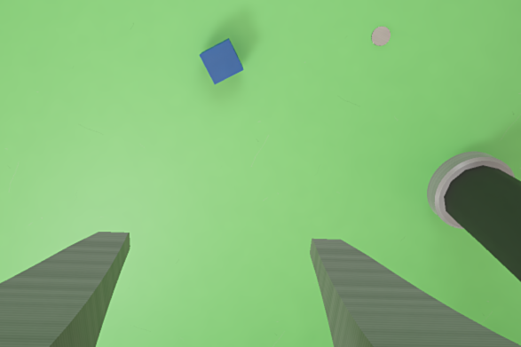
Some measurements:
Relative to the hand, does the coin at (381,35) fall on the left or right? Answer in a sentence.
From the hand's current position, the coin at (381,35) is to the right.
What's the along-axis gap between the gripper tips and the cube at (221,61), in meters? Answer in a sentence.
The forward offset of the cube at (221,61) from the gripper's fingertips along the approach axis is 0.265 meters.
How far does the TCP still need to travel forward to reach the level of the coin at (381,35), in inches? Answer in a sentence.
Ignoring sideways offset, the coin at (381,35) is ahead of the fingertips along the gripper's axis by 11.6 inches.
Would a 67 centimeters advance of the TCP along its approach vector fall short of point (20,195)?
no
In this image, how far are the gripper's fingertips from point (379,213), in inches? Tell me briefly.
The separation between the fingertips and point (379,213) measures 15.1 inches.
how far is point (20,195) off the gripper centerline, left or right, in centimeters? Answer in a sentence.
Seen from the wrist camera, point (20,195) is offset from the fingertips by 23.9 centimeters to the left.
